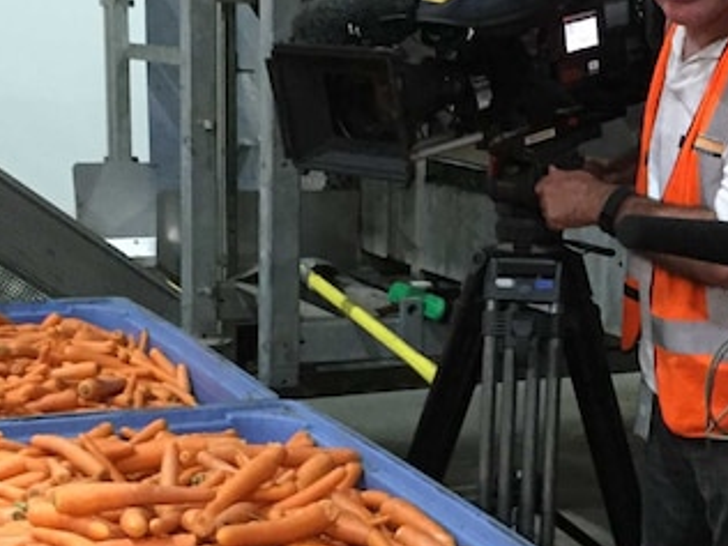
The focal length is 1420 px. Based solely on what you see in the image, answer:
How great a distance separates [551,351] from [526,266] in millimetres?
194

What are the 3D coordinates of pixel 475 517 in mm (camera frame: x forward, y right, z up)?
(2206, 174, -382)

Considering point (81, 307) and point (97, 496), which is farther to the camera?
point (81, 307)

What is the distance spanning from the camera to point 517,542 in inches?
82.3

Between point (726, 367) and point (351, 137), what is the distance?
0.89 m

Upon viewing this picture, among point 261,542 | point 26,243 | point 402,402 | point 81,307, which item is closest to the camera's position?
point 261,542

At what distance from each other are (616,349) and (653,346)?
2074 millimetres

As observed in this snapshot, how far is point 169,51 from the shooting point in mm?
5555

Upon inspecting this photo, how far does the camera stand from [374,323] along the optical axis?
13.5 ft

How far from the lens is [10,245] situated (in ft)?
15.2

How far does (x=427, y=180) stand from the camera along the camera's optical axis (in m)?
6.48

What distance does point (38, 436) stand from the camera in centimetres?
276

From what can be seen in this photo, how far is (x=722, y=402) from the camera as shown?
7.23 ft

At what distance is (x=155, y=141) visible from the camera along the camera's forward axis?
7319mm

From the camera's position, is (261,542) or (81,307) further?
(81,307)

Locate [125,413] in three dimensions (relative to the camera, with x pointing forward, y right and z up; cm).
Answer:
(288, -46, -28)

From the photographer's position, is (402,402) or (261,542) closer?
(261,542)

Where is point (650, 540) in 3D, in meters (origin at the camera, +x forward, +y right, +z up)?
(2.50, 0.51, -0.48)

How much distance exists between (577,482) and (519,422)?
1631mm

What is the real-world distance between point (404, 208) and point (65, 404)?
3.82 meters

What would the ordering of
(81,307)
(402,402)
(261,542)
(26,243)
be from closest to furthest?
(261,542) → (81,307) → (26,243) → (402,402)

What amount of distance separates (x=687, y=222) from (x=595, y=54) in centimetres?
49

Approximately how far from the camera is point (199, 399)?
3.32m
